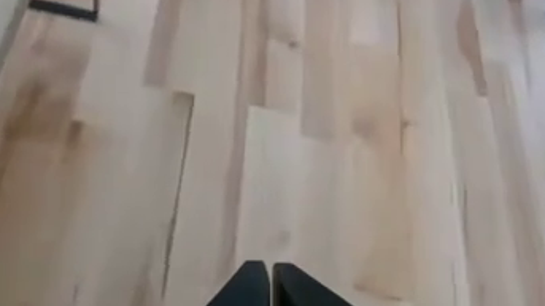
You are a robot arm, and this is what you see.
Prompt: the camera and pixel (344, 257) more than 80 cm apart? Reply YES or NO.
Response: NO

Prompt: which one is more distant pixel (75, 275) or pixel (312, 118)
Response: pixel (312, 118)

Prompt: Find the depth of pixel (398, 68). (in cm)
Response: roughly 50.6 cm

